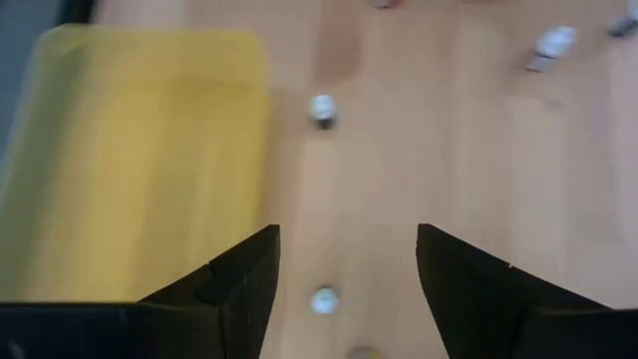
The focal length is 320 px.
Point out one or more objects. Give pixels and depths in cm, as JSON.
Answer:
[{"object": "bottle", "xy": [324, 298], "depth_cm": 26.8}]

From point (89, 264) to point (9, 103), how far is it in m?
0.20

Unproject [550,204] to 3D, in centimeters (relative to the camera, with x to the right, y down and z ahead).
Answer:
(20.4, 1.9, 28.4)

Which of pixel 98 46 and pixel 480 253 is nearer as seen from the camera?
pixel 480 253

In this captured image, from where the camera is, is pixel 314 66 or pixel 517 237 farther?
pixel 314 66

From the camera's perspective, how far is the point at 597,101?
30.3 centimetres

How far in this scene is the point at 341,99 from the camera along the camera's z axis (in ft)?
1.04

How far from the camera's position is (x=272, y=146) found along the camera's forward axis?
12.27 inches

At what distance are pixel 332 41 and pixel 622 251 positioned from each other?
0.33 m

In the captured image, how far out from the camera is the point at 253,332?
0.08 metres

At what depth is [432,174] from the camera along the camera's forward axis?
0.30 metres

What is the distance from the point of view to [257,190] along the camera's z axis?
0.993 ft

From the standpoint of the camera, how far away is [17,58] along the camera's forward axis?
13.80 inches

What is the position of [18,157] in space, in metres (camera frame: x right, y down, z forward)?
(-0.287, -0.025, 0.302)

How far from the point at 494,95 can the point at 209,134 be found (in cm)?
28.1

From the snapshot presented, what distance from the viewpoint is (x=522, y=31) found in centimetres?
32.3

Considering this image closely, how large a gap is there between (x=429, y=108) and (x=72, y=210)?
358 millimetres

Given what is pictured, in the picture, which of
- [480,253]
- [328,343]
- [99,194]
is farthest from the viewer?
[99,194]
